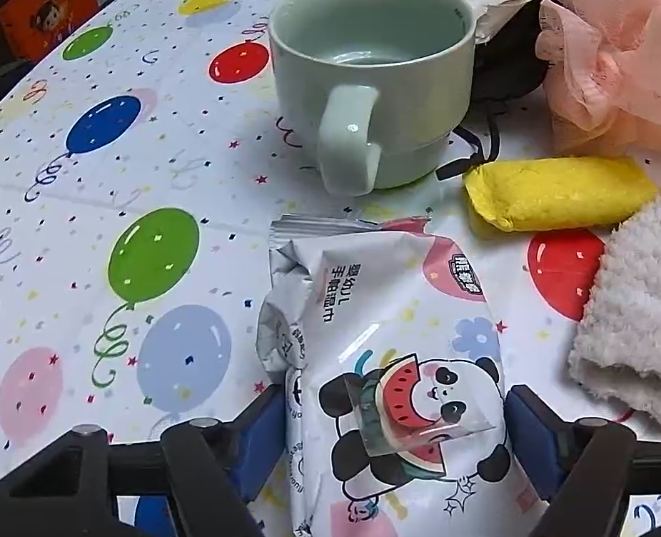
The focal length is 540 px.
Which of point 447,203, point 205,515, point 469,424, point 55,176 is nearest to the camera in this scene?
point 205,515

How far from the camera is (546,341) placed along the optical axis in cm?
18.6

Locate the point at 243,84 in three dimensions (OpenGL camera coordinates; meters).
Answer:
(-0.053, 0.107, -0.298)

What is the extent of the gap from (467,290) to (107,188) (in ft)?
0.63

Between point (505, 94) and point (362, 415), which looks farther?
point (505, 94)

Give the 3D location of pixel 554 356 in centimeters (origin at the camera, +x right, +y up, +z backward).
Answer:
(8.1, -3.3, -18.2)

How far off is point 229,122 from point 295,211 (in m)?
0.08

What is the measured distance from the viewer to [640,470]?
0.251ft

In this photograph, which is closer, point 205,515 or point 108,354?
point 205,515

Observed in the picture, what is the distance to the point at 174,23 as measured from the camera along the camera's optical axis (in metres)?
0.36

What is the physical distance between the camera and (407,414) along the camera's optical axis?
0.13 m

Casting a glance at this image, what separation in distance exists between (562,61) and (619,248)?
8.5 centimetres

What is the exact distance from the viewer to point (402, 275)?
151 millimetres

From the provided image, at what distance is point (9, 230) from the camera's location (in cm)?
24.6

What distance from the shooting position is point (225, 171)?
0.25m

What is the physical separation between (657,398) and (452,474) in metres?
0.09

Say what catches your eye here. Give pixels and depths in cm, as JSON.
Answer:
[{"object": "wipes pack", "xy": [388, 364], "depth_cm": 13.8}]

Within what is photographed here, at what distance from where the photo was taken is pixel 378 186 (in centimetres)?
22.8
